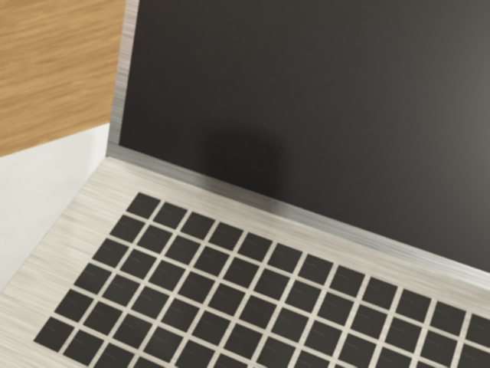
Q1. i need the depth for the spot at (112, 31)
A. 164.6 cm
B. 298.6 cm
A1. A

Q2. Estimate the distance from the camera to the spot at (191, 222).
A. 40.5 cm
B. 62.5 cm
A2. A

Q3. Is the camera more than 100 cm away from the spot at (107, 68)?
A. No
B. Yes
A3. B

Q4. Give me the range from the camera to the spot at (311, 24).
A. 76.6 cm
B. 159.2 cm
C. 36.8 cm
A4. C

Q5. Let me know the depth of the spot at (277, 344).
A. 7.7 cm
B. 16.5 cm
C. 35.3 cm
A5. C

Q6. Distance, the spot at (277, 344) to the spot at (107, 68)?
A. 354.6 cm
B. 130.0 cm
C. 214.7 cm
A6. B

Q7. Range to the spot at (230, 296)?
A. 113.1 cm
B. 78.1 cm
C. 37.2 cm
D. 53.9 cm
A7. C

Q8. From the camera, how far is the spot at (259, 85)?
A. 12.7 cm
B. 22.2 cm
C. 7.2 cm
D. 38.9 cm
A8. D

